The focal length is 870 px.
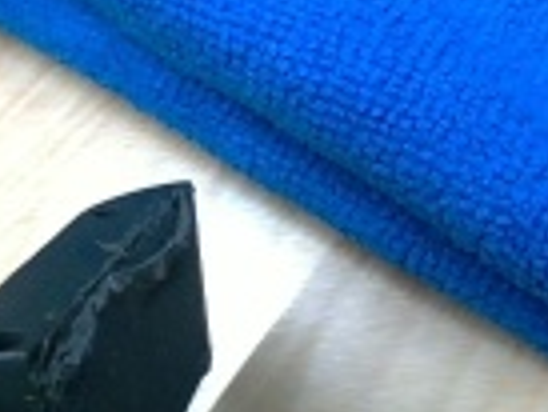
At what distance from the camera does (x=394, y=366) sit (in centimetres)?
10.6

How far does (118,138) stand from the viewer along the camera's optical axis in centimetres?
13.1

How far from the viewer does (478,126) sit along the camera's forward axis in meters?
0.10

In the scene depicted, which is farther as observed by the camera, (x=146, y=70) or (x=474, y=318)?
(x=146, y=70)

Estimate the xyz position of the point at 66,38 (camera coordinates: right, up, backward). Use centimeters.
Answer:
(-2.9, 2.4, -13.4)

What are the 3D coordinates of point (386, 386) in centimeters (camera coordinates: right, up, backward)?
(1.4, -2.2, -10.5)

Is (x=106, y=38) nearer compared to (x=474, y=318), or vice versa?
(x=474, y=318)

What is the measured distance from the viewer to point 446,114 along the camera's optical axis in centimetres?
10.3

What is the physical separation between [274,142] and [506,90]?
0.03m

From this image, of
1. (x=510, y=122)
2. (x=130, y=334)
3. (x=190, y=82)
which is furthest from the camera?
(x=190, y=82)

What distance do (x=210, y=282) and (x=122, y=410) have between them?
0.04m

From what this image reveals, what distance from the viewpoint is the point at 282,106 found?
4.38 inches

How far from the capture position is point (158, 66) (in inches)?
4.98

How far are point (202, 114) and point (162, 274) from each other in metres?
0.04

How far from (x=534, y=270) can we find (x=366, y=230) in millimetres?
24

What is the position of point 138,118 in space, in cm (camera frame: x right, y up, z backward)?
(-1.9, 1.2, -13.2)

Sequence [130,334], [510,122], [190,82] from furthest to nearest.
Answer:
[190,82] > [510,122] > [130,334]

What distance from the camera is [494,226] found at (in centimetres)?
9.8

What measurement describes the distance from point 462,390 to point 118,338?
0.144 feet

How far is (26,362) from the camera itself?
6.8cm

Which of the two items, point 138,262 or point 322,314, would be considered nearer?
point 138,262

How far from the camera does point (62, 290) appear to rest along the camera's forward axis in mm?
78
